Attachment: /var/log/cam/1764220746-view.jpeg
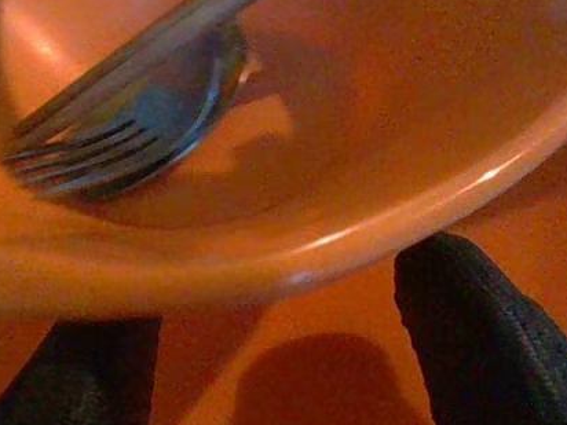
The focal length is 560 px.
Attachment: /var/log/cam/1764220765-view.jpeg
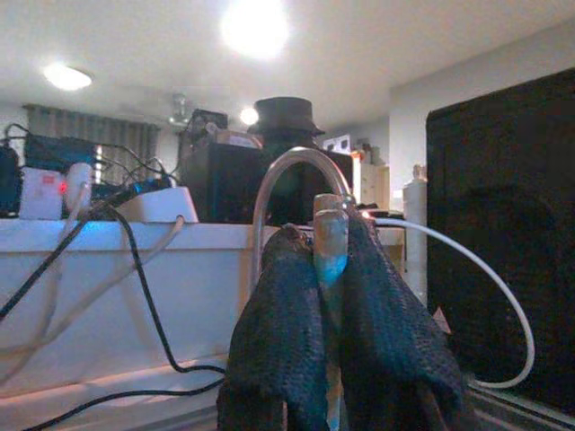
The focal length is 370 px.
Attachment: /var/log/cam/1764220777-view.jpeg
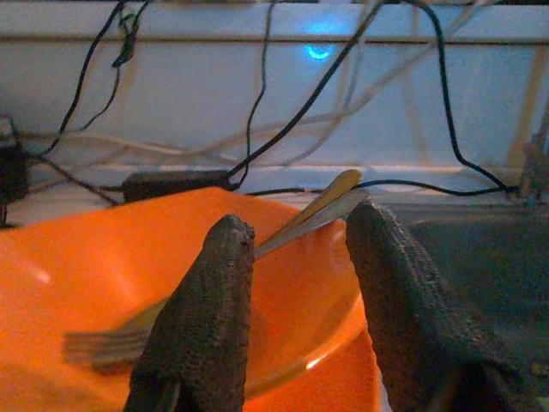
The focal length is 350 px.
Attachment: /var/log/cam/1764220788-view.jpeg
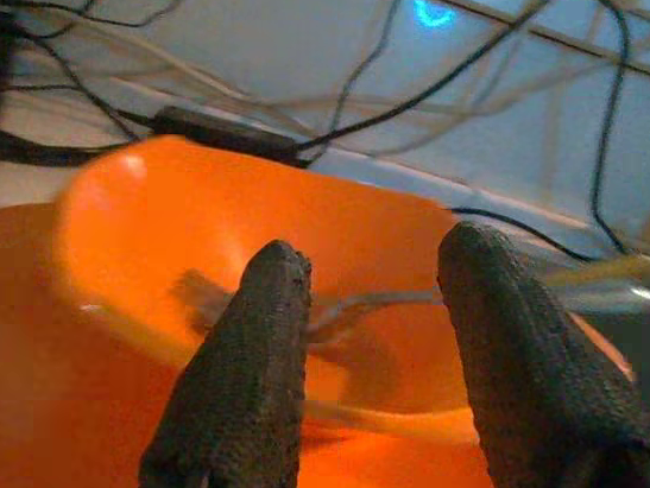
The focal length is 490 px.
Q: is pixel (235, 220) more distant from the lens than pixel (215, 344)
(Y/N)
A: Y
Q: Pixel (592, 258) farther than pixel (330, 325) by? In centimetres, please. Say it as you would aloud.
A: Twenty-eight centimetres
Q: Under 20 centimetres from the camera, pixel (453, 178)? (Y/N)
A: N
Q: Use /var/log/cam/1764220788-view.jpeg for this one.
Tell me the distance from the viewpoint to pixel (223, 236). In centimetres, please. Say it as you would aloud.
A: Twenty-four centimetres
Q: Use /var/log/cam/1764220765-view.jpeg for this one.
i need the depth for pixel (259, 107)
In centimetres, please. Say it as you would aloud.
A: Eighty-one centimetres
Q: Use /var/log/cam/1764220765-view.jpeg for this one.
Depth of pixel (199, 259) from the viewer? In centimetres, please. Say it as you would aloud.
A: Fifty-two centimetres
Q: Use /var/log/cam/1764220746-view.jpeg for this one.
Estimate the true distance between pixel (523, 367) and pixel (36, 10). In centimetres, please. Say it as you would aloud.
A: Sixteen centimetres
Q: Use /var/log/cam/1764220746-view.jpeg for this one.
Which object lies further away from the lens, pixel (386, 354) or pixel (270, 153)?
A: Pixel (270, 153)
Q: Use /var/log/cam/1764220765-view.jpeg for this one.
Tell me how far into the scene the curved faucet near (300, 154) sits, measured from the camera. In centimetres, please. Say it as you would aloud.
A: Forty-four centimetres
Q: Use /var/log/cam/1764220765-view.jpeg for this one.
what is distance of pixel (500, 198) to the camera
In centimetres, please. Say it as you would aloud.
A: Fifty-five centimetres
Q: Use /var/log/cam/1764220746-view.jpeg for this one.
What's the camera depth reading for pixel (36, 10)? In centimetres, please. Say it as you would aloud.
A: Sixteen centimetres
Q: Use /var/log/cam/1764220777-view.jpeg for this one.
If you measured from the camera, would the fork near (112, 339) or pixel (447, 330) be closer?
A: Pixel (447, 330)
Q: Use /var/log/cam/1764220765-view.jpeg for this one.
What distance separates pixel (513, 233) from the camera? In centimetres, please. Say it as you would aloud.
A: Fifty-three centimetres
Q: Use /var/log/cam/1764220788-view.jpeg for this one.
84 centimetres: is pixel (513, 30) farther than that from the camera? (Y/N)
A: N
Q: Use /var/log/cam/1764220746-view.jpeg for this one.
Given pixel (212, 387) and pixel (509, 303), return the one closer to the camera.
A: Pixel (509, 303)
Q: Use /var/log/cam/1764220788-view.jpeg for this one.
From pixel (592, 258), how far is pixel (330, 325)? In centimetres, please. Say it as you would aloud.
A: Forty centimetres
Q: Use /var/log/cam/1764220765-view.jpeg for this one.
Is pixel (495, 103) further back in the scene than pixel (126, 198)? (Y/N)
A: Y
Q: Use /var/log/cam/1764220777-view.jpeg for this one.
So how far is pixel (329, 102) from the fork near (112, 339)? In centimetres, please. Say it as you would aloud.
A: Thirty-seven centimetres
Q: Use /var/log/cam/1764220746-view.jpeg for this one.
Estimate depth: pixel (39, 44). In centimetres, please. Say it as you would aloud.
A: Fifteen centimetres
